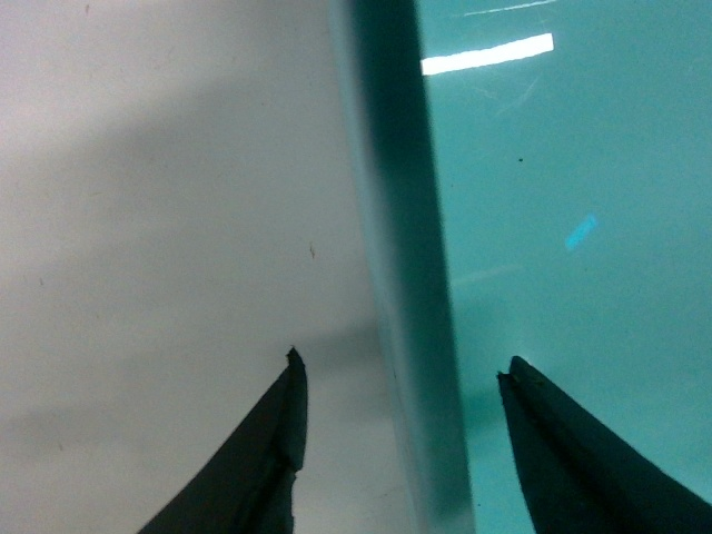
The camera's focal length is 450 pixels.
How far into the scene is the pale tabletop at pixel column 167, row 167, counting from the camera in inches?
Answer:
4.2 inches
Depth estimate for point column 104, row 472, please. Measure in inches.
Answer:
5.1 inches
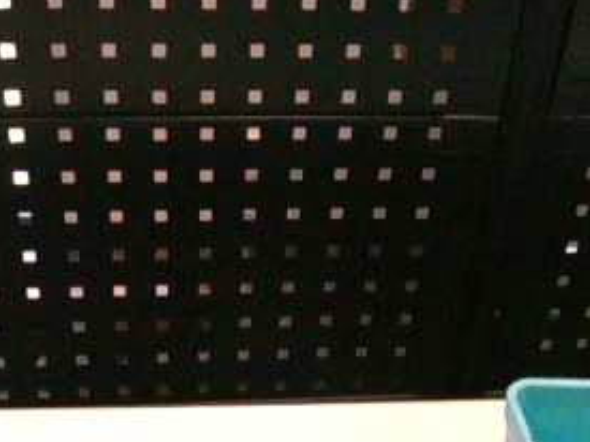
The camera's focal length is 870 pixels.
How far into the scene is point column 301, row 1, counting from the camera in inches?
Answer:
26.0 inches
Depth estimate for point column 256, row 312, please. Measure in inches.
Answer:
31.0 inches
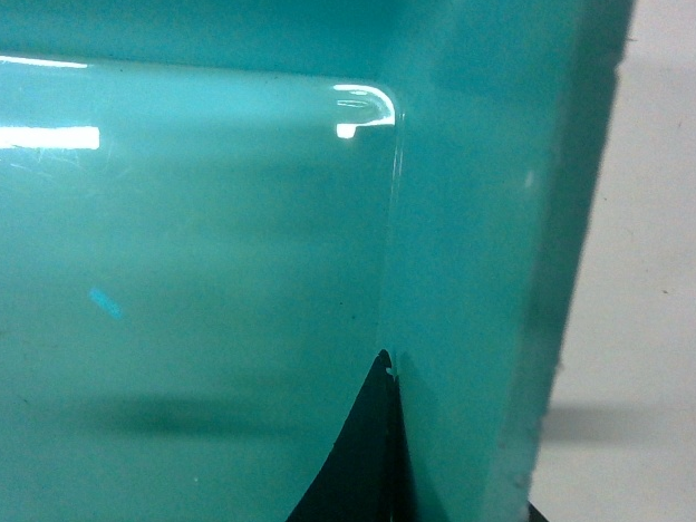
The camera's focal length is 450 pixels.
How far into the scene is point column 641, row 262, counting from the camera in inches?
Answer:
5.3 inches
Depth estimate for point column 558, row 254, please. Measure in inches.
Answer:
3.6 inches
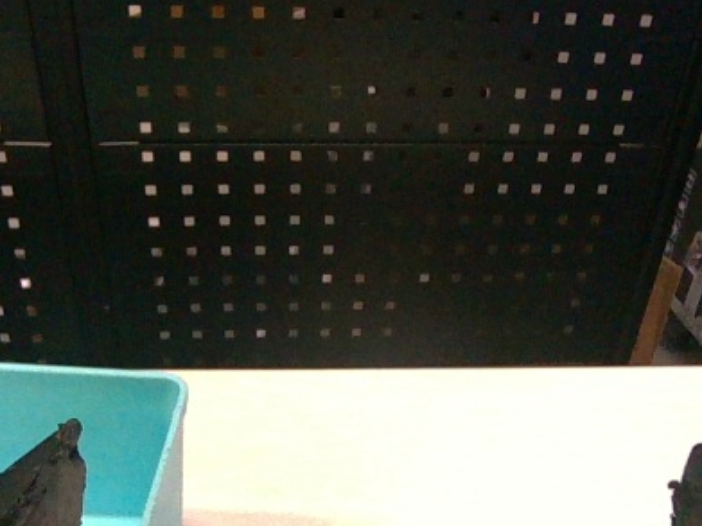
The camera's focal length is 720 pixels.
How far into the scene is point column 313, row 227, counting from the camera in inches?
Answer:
30.7 inches
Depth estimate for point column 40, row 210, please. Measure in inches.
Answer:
29.1 inches
